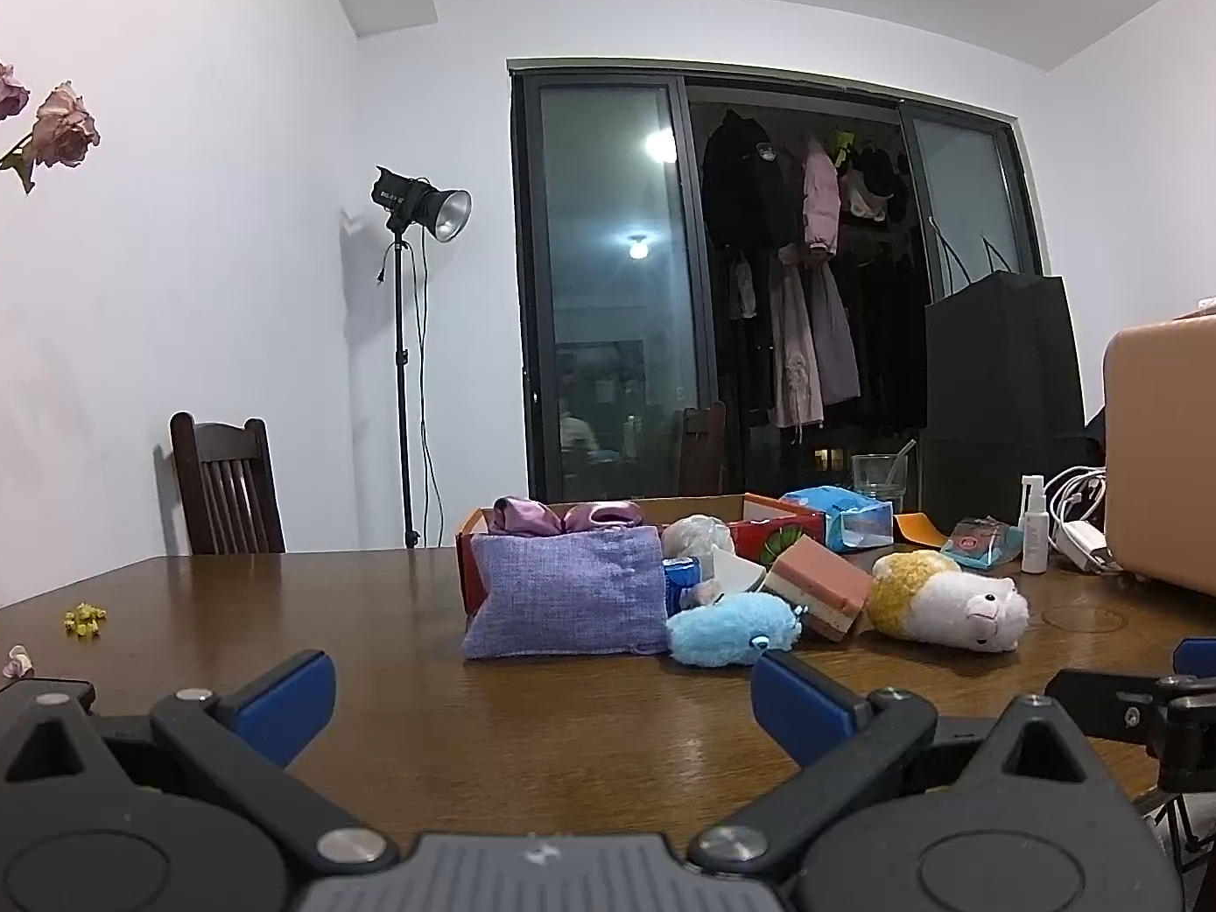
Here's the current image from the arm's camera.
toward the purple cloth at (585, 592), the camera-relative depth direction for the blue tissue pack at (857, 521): closer
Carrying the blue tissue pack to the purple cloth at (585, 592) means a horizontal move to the left in the frame.
